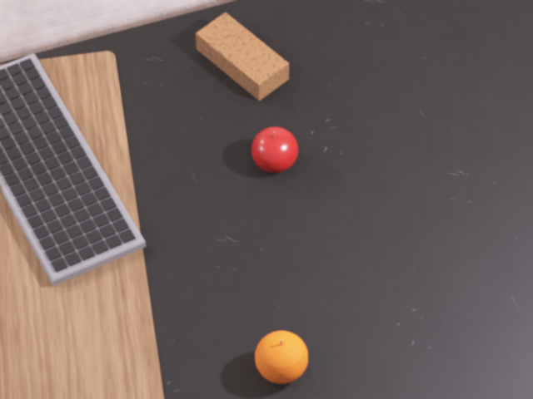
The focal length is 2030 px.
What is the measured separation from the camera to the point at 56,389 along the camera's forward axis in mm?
2479

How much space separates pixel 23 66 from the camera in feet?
9.054

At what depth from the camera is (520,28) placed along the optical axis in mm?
2810

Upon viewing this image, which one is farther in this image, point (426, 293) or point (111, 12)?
point (111, 12)

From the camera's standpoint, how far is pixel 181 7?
3.133 metres

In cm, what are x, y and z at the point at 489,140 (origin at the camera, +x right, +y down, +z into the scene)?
(29.6, -7.8, 269.5)

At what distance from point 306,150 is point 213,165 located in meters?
0.125

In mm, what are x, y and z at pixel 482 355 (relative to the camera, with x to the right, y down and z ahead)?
(266, 192, 2500)

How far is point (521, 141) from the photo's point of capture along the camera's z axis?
8.838 feet

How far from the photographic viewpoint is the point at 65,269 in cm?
256.6

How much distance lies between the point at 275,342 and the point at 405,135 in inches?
15.91

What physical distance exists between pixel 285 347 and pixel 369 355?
12.2cm

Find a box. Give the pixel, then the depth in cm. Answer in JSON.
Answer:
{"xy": [242, 56], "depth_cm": 274.3}

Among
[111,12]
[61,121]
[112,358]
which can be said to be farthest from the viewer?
[111,12]

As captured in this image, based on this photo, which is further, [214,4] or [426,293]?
[214,4]

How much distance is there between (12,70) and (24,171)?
0.574 ft

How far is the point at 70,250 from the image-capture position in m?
2.579

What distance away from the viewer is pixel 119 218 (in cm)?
260.9
